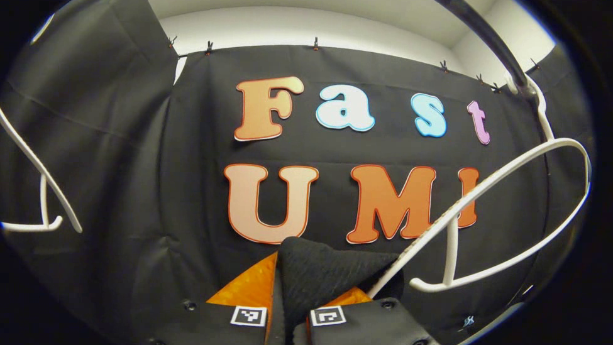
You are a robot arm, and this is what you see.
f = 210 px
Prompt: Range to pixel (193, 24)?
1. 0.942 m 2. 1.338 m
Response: 1.

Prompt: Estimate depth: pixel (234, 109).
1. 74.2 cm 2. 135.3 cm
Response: 1.

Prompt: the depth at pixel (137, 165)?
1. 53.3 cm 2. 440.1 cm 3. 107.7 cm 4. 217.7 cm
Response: 1.

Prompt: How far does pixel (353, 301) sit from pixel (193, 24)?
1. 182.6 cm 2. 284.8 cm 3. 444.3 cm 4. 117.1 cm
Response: 1.

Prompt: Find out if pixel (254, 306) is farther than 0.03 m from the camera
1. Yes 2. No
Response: 1.

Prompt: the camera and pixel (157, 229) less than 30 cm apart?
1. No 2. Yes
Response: 1.

